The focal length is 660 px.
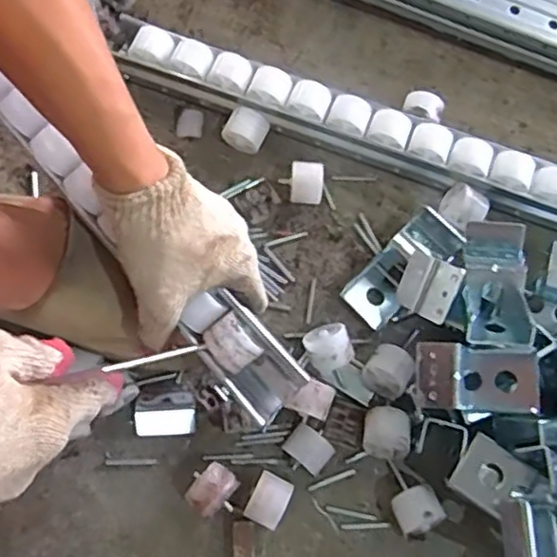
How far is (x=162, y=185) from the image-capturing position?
384 mm

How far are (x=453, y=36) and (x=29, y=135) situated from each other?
38.7 centimetres

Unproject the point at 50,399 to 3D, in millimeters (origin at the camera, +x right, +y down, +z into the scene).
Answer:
(-103, 55, 304)

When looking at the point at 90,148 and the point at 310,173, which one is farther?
the point at 310,173

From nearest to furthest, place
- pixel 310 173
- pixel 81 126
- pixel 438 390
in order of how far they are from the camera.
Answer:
1. pixel 81 126
2. pixel 438 390
3. pixel 310 173

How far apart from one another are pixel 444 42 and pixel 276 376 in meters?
0.36

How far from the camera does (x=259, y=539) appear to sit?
1.638ft

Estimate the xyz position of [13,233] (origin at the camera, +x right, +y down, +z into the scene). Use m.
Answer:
(-0.180, -0.030, 0.450)

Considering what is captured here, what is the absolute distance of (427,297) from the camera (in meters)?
0.50

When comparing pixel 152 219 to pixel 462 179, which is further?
pixel 462 179

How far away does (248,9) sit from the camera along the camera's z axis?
0.62 m

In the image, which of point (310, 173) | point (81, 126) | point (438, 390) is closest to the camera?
point (81, 126)

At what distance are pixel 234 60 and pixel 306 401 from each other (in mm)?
291

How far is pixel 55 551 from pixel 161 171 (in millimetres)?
293

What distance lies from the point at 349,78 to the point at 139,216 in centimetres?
29.8

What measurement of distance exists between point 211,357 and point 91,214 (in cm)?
12.6

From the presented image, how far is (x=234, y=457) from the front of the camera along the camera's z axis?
509 mm

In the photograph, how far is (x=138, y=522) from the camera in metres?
0.50

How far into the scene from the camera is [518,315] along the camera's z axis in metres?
0.50

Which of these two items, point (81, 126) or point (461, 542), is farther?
point (461, 542)

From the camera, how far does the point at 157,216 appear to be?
0.39 meters

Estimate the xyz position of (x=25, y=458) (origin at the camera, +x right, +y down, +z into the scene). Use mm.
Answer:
(-109, 77, 290)

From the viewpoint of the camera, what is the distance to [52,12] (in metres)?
0.33
